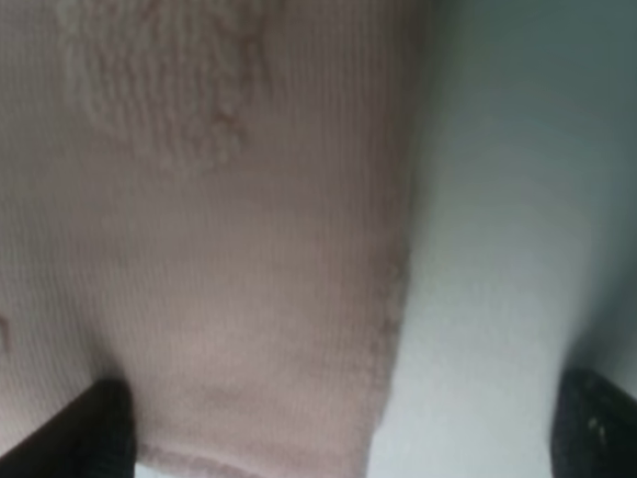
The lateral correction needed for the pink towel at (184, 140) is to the left.
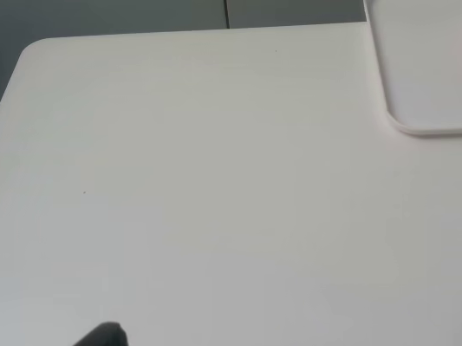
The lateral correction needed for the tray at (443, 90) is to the right.
